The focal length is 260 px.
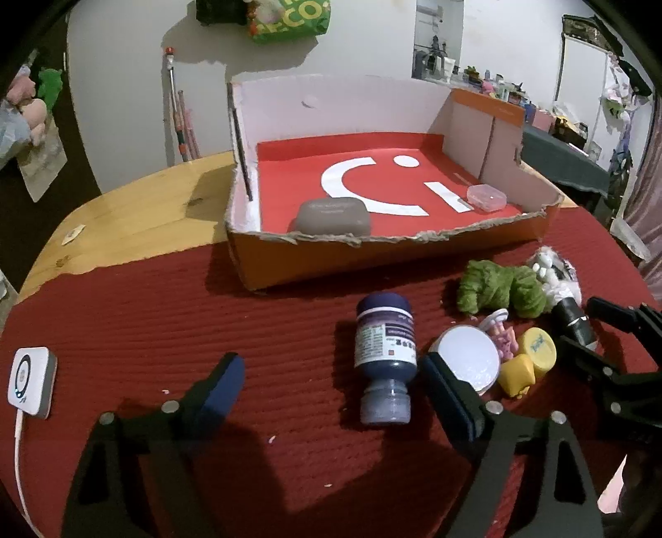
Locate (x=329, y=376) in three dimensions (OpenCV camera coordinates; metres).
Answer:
(-0.001, 0.043, 0.117)

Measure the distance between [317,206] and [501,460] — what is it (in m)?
0.160

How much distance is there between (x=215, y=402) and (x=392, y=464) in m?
0.077

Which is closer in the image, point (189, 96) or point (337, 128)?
point (337, 128)

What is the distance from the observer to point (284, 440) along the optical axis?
0.097 metres

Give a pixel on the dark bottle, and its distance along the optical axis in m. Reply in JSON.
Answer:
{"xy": [384, 356], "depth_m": 0.100}

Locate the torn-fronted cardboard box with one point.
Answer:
[393,248]

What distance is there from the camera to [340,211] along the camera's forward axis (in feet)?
0.511

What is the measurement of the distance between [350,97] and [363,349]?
284mm

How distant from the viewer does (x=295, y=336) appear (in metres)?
0.132

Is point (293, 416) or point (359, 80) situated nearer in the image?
point (293, 416)

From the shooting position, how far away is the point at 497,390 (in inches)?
4.18

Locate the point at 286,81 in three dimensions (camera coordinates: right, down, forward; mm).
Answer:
(-47, -220, 204)

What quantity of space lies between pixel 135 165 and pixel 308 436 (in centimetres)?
127.1

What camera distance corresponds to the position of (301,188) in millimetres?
220

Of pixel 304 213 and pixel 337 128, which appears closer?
pixel 304 213

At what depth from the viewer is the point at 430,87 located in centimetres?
24.1

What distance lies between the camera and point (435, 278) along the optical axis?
0.157 m

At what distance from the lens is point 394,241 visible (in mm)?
123
